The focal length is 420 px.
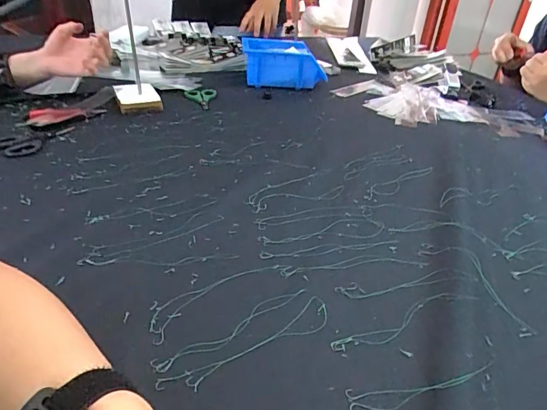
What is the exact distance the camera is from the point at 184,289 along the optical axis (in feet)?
1.271

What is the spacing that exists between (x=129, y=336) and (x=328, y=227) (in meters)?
0.243

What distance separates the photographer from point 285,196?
1.766 feet

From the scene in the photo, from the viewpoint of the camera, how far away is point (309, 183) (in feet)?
1.865

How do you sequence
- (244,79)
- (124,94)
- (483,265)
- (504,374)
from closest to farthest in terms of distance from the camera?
(504,374) < (483,265) < (124,94) < (244,79)

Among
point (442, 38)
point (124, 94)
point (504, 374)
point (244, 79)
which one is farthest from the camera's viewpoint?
point (442, 38)

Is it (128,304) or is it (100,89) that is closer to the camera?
(128,304)

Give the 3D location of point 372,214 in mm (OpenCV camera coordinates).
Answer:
(124, 12, 520)

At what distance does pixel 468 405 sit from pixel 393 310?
102mm

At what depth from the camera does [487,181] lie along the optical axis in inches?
23.64

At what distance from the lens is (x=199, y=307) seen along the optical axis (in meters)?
0.373

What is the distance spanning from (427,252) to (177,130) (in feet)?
1.424

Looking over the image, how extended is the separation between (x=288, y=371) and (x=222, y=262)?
0.139 m

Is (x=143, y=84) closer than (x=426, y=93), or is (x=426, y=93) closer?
(x=143, y=84)

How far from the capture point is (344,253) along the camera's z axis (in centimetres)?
44.7

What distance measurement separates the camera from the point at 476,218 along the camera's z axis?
1.669 feet

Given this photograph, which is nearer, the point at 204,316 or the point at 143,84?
the point at 204,316

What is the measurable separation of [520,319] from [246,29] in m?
1.120

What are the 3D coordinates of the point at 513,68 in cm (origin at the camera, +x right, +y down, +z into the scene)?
(58.5, -33.3, 99.9)

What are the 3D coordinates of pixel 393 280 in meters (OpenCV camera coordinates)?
(0.121, 0.076, 0.419)

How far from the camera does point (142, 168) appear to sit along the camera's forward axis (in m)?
0.571

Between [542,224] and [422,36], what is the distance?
216.9cm

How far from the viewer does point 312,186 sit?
56.1cm
